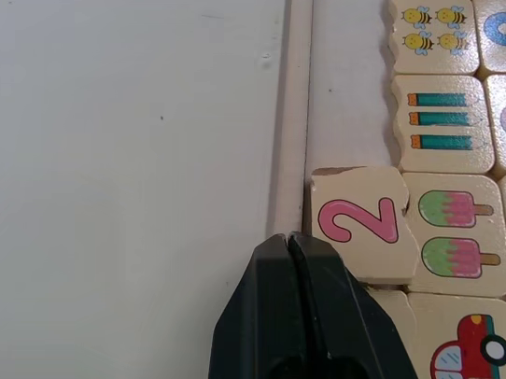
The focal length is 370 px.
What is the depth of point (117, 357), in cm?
10.2
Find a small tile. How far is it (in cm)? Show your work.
Position in the image: (433, 38)
Opposite edges: (391, 35), (475, 35)
Size in pixels = 475 - 391 = 84 px
Actual size ≈ 2.8 cm
Distance from the camera = focal length * actual size / size in pixels = 370 * 2.8 / 84 = 12.3 cm
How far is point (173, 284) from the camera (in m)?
0.108
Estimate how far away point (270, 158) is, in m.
0.119
